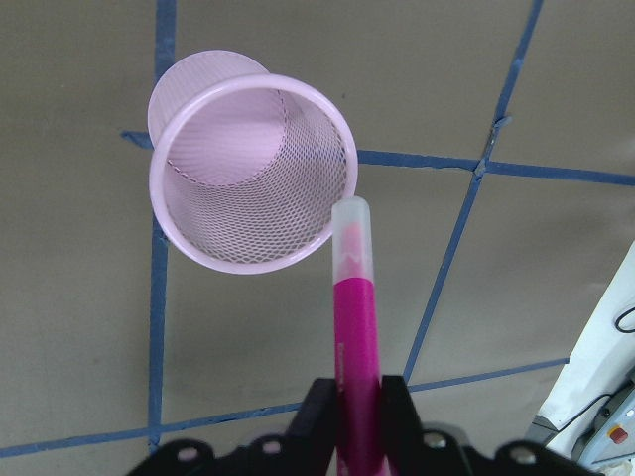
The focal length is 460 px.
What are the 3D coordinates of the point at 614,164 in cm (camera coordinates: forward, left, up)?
(41.9, -26.9, 6.7)

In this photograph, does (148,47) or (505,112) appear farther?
(505,112)

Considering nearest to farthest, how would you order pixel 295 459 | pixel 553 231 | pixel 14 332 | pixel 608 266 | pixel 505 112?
pixel 295 459 < pixel 14 332 < pixel 505 112 < pixel 553 231 < pixel 608 266

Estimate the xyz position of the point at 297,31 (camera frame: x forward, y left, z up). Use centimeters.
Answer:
(26.6, 1.3, 11.9)

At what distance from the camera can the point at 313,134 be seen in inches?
9.29

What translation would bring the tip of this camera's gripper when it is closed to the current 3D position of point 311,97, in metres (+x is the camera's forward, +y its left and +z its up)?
(0.027, 0.015, 0.114)

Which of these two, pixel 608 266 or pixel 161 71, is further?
pixel 608 266

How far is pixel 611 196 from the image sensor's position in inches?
17.31

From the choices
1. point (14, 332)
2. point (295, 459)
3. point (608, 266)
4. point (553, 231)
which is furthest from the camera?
point (608, 266)

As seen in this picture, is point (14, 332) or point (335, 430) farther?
point (14, 332)

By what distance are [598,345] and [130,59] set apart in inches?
29.10

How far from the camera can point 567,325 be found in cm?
52.4

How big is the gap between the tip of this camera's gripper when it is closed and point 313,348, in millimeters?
242

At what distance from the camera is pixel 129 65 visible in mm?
245

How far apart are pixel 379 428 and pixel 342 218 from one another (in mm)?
80

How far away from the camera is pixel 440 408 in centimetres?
51.6

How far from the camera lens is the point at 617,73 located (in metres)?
0.37

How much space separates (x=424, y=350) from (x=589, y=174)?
0.22 m

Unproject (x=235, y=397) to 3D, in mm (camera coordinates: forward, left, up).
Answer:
(394, 72, -136)

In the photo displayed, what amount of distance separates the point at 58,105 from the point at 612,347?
800 mm

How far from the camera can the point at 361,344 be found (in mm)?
151

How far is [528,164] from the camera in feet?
1.25

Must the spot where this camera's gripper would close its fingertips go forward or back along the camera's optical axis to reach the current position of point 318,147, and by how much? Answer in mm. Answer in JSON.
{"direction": "forward", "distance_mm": 75}

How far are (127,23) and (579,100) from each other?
1.095ft

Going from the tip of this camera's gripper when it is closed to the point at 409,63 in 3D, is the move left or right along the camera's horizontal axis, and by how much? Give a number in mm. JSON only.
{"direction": "right", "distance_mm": 47}

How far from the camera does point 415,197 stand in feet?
1.17

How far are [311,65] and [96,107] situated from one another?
123mm
